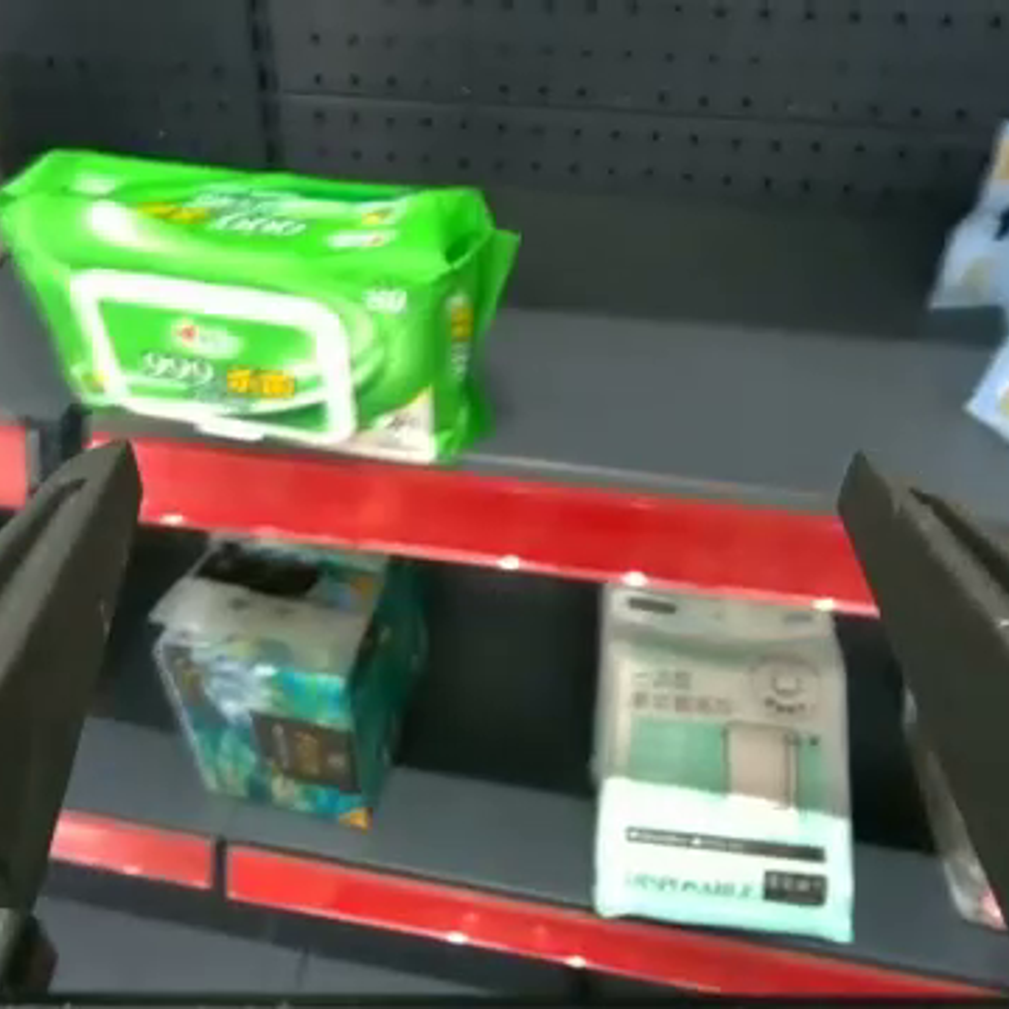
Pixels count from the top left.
Work out how long the green wipes pack is. In cm, please. Return JSON.
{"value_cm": 21.1}
Jaw opening for the green wipes pack in cm? Return JSON.
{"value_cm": 11.7}
